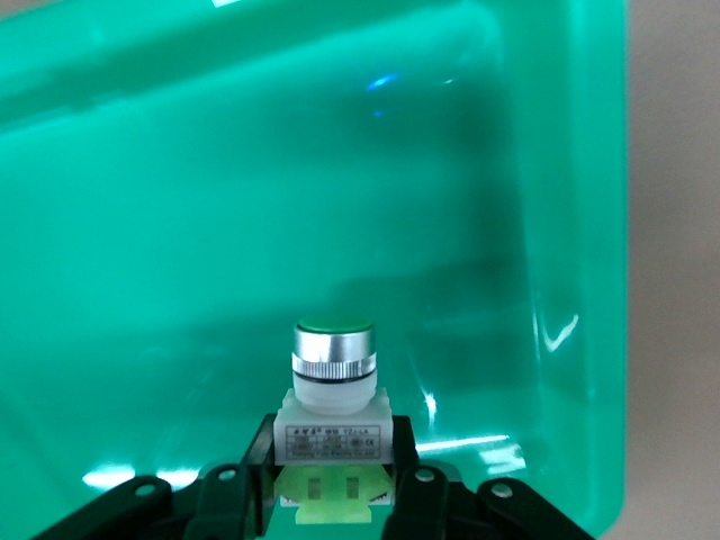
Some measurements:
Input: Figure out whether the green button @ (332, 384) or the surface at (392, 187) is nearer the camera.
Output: the green button @ (332, 384)
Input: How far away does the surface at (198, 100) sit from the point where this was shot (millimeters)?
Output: 157 millimeters
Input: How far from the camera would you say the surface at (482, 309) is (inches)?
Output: 7.4 inches
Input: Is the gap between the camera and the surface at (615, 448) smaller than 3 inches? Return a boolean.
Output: false
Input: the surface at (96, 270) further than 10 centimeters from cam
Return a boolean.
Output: true
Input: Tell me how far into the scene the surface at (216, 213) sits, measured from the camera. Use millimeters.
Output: 177 millimeters
